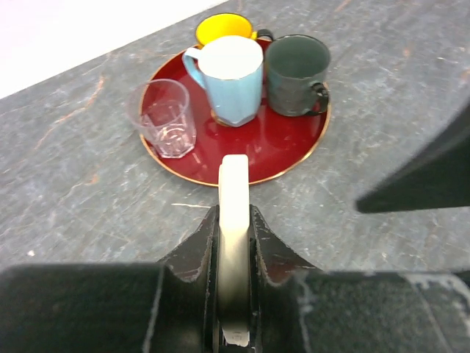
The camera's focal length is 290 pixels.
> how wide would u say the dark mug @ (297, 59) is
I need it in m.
Probably around 0.079 metres.
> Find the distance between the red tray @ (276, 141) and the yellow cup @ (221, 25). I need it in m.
Just about 0.204 metres.
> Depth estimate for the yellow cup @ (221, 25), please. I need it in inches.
Roughly 17.7 inches from the viewpoint.
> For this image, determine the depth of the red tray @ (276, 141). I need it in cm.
Its depth is about 43.8 centimetres.
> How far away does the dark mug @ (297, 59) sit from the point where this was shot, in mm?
Maybe 432 millimetres.
